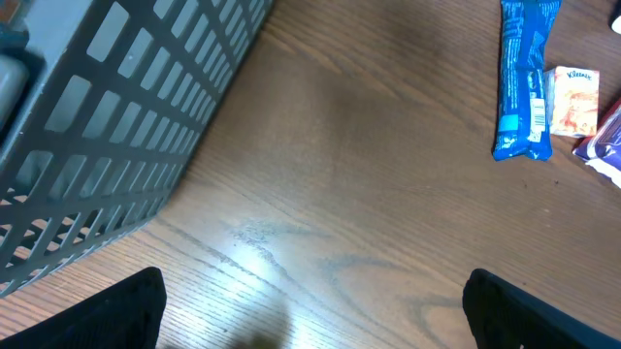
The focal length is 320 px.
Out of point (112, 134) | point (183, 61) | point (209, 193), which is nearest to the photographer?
point (112, 134)

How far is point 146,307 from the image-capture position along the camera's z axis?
0.091 m

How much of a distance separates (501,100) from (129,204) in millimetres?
399

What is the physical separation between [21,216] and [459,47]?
1.406 feet

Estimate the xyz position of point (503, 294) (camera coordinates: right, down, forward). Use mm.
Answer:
(47, 29, 76)

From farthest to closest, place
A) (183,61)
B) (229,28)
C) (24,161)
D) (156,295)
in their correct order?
(229,28)
(183,61)
(24,161)
(156,295)

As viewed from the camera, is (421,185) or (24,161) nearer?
(24,161)

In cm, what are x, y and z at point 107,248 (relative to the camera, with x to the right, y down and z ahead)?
(-23.2, 8.3, 35.3)

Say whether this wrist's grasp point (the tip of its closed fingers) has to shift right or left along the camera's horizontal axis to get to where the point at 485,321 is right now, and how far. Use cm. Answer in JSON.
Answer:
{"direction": "right", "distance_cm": 4.8}

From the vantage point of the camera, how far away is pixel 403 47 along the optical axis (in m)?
0.377

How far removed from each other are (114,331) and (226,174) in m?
0.292

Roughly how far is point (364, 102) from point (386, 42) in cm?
7.9

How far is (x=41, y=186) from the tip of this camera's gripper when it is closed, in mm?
135

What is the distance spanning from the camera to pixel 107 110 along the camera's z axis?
0.530 ft

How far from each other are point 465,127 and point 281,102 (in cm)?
22.1

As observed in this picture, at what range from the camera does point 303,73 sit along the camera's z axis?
14.61 inches

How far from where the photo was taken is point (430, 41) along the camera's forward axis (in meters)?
0.379

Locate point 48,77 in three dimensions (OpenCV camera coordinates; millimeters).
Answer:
(-98, -36, 115)

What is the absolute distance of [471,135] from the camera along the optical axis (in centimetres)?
37.6

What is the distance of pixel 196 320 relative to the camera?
1.161ft

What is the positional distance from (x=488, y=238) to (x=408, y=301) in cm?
12.0

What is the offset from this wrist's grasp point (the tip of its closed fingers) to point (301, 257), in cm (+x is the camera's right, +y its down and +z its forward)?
(-1.2, 6.0, 26.7)

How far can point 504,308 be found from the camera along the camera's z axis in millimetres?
76

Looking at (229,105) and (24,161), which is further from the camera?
(229,105)

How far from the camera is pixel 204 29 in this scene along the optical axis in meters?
0.223

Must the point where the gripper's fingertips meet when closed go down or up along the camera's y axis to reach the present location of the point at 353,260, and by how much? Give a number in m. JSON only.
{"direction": "down", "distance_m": 0.064}

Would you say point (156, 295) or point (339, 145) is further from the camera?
point (339, 145)
